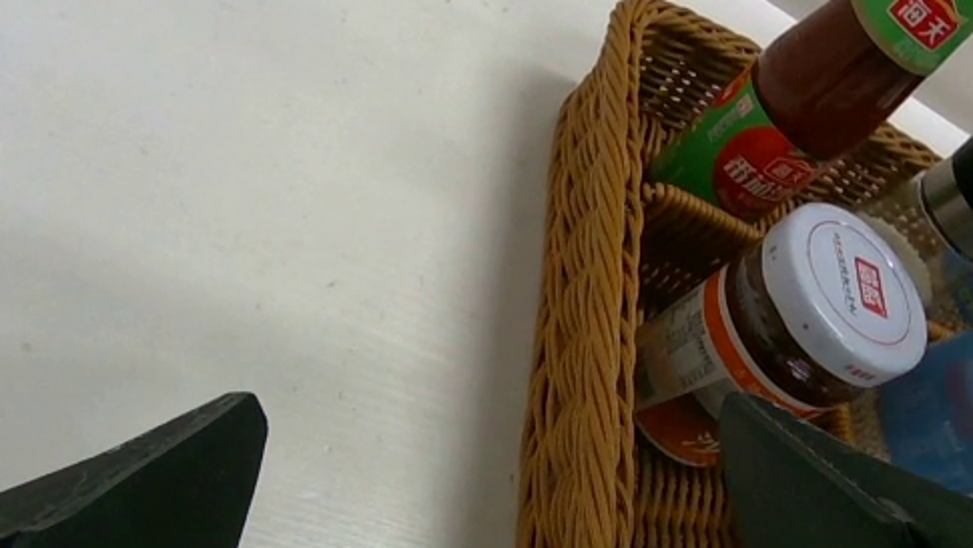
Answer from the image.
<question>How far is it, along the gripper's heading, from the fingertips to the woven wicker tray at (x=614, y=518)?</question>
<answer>0.011m</answer>
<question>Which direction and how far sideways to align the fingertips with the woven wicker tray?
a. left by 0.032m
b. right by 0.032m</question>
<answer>b.</answer>
